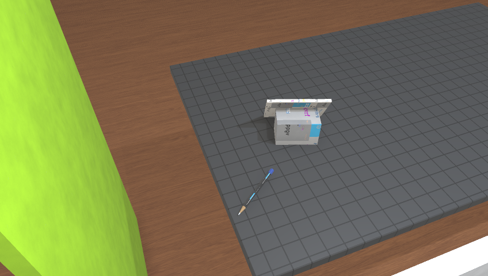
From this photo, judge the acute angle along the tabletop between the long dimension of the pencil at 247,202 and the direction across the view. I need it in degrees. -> ~57°
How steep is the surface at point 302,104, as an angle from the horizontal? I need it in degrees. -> ~60°
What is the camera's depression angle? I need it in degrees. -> ~45°
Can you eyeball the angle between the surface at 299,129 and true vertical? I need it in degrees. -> ~0°
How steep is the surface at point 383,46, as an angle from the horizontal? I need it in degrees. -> ~0°
